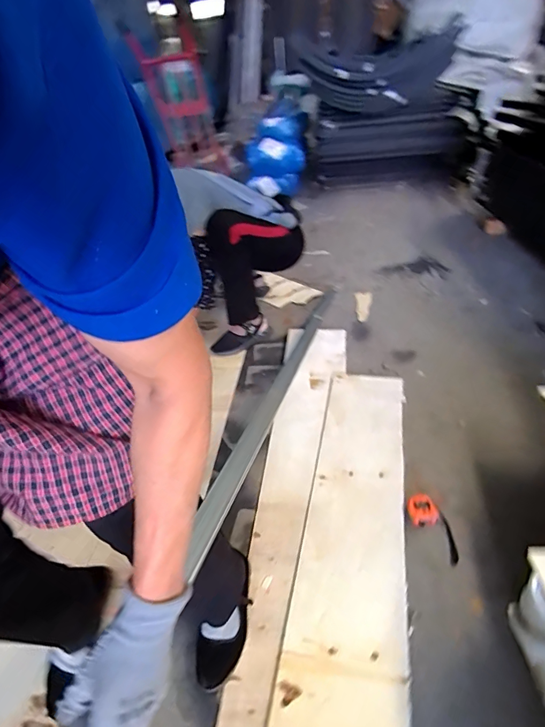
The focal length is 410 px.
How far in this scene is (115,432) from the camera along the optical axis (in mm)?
463

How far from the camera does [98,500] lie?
47.2 centimetres

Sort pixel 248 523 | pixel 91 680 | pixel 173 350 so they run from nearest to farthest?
pixel 173 350
pixel 91 680
pixel 248 523

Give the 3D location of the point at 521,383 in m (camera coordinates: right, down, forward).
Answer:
(0.762, 0.062, 1.261)

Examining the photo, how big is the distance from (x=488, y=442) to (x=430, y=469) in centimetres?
18.5

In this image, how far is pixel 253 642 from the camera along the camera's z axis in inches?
31.13

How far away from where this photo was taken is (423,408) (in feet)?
4.156

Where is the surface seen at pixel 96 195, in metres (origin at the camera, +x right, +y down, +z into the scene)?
(-0.074, -0.071, 0.173)

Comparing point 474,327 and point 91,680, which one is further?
point 474,327

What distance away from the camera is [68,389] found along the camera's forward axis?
1.457 ft

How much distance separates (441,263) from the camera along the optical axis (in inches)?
83.64

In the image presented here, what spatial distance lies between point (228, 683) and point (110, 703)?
48.8cm

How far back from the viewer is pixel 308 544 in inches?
36.71

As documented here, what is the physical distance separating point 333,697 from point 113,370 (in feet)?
2.245

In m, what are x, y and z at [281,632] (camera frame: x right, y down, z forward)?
(0.018, 0.521, 0.796)

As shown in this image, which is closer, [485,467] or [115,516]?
[115,516]

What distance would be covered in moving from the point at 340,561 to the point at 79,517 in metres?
0.609

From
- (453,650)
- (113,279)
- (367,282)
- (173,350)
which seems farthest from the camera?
(367,282)

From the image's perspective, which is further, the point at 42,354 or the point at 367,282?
the point at 367,282

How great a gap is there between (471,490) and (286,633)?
21.95 inches

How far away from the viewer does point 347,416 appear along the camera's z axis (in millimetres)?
1264

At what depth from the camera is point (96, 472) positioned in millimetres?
458

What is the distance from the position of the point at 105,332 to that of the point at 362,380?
122.4cm
